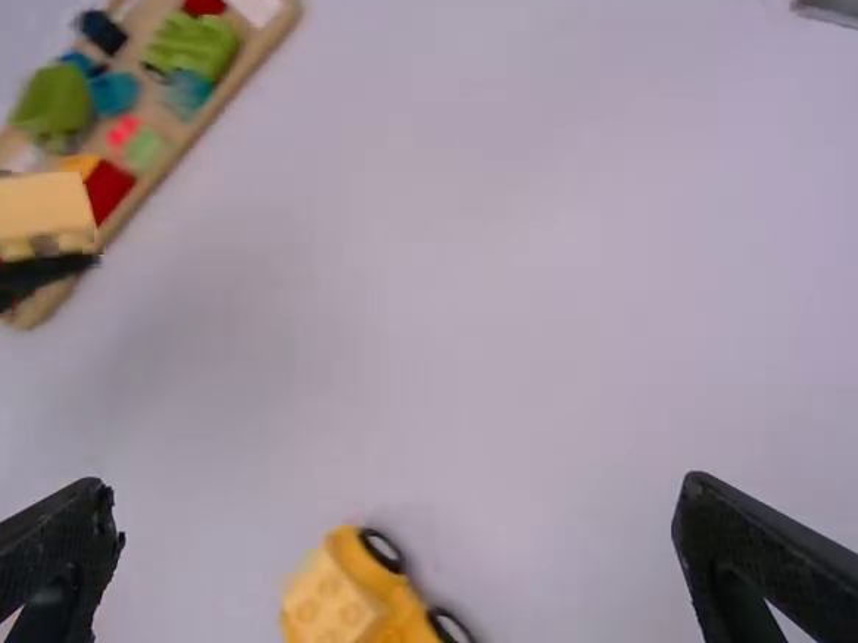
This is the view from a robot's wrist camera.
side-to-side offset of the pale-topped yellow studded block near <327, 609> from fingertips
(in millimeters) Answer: left 29 mm
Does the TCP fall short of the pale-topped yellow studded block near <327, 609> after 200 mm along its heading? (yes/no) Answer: no
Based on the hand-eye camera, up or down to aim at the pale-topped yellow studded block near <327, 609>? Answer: down
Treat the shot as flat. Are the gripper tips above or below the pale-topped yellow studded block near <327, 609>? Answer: above
